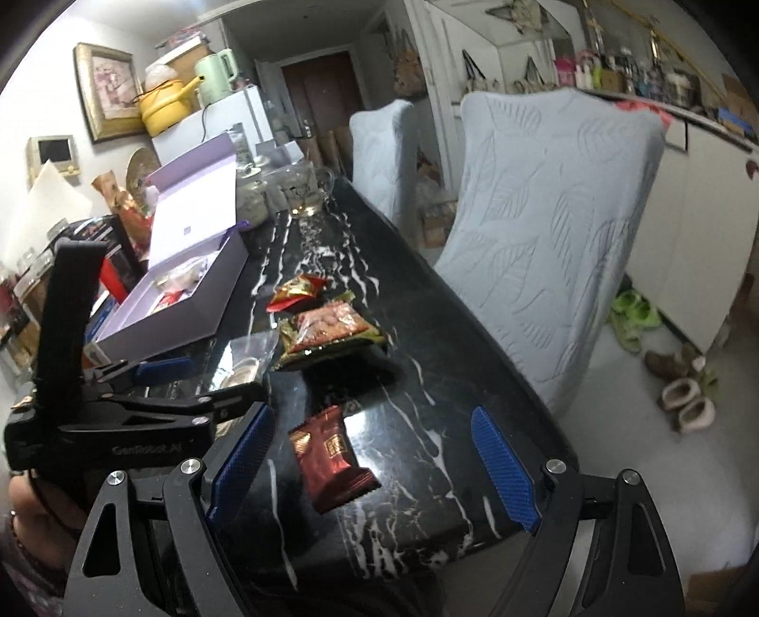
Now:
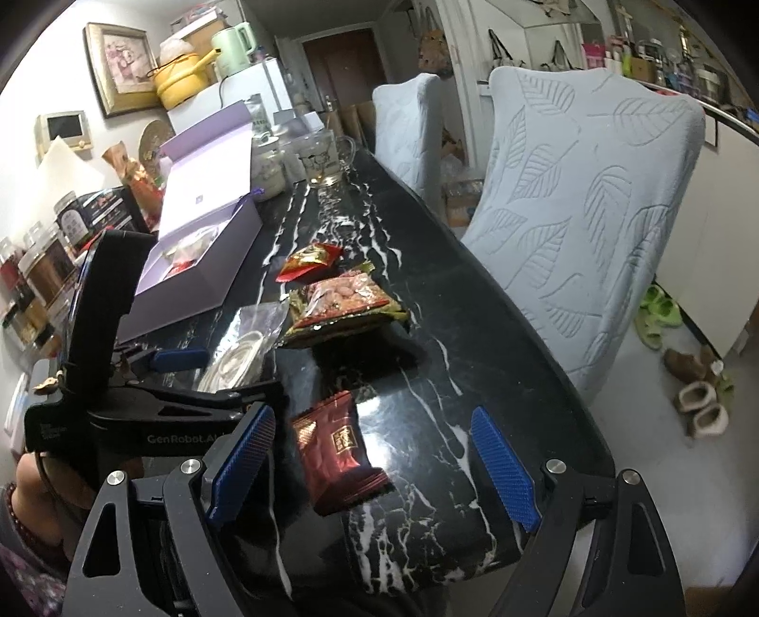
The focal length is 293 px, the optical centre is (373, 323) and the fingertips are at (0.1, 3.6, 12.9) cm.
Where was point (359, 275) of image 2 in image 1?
[342, 305]
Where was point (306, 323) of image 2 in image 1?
[298, 349]
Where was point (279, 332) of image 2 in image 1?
[272, 357]
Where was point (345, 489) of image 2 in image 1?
[339, 487]
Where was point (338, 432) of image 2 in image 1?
[330, 440]
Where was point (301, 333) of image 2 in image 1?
[294, 358]
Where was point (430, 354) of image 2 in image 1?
[406, 371]
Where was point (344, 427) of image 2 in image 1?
[335, 435]
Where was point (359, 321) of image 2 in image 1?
[343, 346]
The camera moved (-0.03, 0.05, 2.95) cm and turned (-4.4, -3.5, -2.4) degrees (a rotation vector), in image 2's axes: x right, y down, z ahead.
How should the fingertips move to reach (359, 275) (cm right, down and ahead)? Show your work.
Same point in image 1: (342, 305)
Lens distortion: small
With the camera's turn undone = (342, 305) rotated by (4.4, 3.5, 2.4) degrees = (361, 281)
Shift in y = 281 - 275 = 6 px, too small to triangulate
Depth by eye: about 19.7 cm
Right of the camera = (x - centre x) * depth / focal length = (359 - 373) * 19.7 / 293 = -0.9 cm
Down from the camera = (y - centre y) * depth / focal length = (275 - 323) * 19.7 / 293 = -3.2 cm
Offset = (right, down, depth) - fingertips = (-0.9, -3.2, 19.7) - (0.1, 3.6, 12.9) = (-1.0, -6.8, 6.8) cm
Would the fingertips close on that exact spot? no
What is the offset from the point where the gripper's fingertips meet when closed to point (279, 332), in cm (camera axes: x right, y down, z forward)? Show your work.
Same point in image 1: (272, 357)
Lens distortion: too large to triangulate
Depth by eye: about 20.4 cm
Right of the camera: about -6.8 cm
Down from the camera: about 0.7 cm
Offset = (right, down, depth) - fingertips = (-6.8, 0.7, 20.4) - (0.1, 3.6, 12.9) = (-6.9, -2.9, 7.5) cm
Would the fingertips close on that exact spot? no
